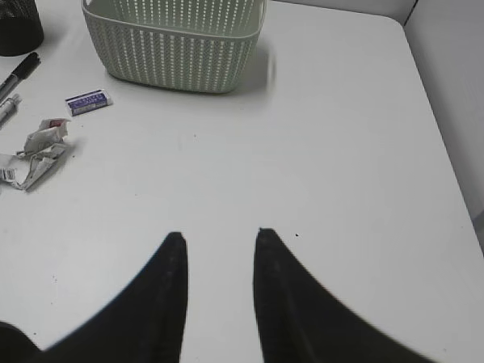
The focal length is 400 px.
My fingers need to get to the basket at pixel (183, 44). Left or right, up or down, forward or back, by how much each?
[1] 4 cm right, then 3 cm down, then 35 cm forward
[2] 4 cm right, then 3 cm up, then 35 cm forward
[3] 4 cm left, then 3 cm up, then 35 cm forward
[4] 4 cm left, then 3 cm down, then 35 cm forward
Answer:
3
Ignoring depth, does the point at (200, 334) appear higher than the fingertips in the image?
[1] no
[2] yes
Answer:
1
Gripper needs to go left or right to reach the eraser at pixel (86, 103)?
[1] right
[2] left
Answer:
2
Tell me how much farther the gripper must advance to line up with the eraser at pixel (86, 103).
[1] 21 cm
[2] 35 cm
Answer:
2
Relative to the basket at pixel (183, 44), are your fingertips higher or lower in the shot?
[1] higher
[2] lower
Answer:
2
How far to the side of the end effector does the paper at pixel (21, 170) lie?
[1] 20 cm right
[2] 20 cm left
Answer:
2
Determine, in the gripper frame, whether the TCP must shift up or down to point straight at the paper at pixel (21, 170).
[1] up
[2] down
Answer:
2
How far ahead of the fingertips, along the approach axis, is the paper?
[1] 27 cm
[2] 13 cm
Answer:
1
